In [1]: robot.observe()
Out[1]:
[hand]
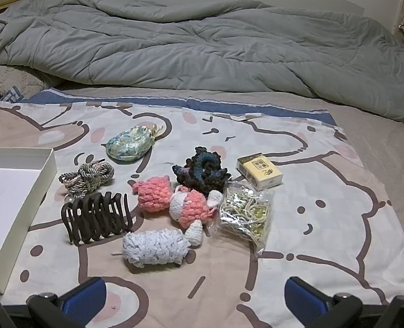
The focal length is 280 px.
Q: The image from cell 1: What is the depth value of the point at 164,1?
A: Close to 42.9 inches.
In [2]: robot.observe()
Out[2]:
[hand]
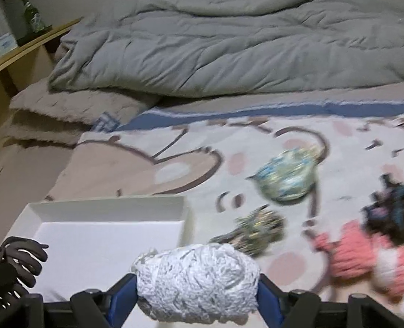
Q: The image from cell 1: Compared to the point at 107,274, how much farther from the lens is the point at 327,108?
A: by 18.9 inches
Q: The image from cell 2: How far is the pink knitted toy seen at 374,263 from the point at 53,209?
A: Best guess: 18.6 inches.
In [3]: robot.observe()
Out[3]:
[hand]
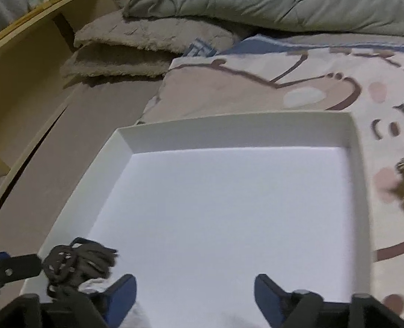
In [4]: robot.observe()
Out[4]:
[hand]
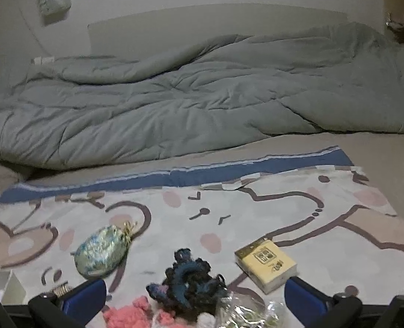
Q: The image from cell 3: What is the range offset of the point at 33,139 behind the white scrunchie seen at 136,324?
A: By about 15.9 inches.
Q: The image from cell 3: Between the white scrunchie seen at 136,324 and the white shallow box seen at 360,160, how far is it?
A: Roughly 9.4 inches in a straight line.
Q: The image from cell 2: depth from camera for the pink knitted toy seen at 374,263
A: Roughly 8.9 inches.
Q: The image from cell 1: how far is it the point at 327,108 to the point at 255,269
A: ~25.1 inches
